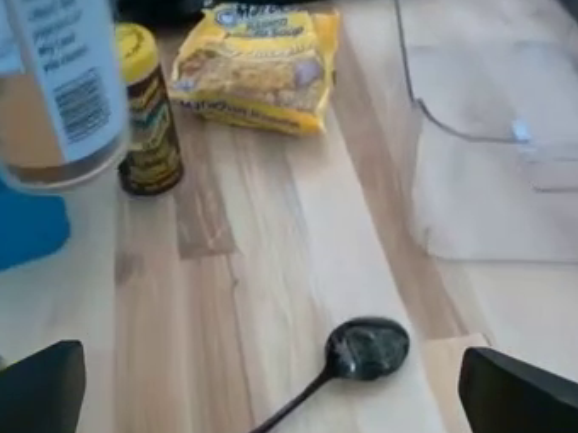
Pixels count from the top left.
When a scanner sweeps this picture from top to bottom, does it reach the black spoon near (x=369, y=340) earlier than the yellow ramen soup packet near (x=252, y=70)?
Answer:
No.
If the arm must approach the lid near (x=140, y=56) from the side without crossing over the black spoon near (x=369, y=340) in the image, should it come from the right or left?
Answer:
Left.
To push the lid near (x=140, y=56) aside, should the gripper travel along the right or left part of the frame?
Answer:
Left.
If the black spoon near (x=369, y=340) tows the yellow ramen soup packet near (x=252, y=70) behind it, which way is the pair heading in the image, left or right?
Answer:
Right.
